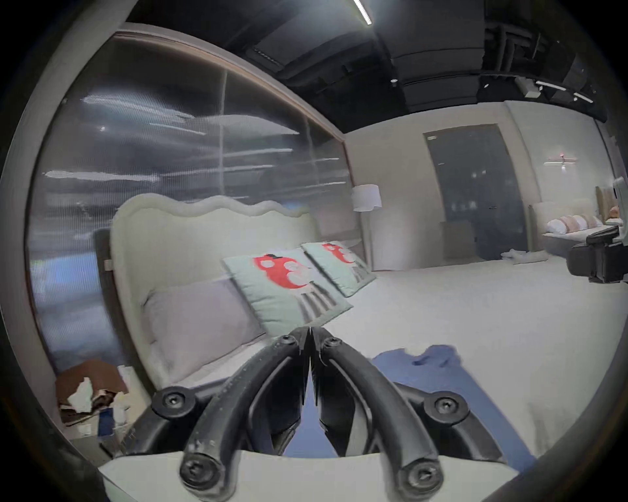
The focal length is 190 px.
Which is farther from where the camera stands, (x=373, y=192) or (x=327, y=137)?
(x=327, y=137)

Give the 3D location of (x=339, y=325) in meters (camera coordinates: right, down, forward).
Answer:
(0.088, 0.270, 0.630)

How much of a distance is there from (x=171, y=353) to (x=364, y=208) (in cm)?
233.8

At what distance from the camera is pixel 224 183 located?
1014 millimetres

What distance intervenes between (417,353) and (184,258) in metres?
0.94

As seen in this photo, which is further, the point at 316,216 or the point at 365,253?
the point at 365,253

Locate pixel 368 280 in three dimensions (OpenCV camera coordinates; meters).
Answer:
(0.337, 0.188, 1.129)

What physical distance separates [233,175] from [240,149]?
0.24 m

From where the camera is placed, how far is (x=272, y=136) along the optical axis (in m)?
1.46

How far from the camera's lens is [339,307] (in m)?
0.72

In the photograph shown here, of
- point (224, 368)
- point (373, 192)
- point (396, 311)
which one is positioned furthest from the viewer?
point (373, 192)

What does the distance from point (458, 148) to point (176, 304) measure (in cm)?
354.9

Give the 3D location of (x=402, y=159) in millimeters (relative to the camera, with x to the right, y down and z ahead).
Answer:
(1403, -1465, 2541)

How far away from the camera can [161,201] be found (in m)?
0.66

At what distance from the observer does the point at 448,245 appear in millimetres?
1645

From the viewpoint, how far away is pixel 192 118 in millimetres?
823

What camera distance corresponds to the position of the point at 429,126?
2.19 m

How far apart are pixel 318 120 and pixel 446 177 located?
2.09 metres

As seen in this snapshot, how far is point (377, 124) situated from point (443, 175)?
1409mm

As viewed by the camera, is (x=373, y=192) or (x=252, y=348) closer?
(x=252, y=348)

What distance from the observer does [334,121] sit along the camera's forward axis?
10.042ft

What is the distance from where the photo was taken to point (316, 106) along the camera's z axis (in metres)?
3.15

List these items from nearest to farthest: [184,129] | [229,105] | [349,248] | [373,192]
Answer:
[184,129], [229,105], [373,192], [349,248]
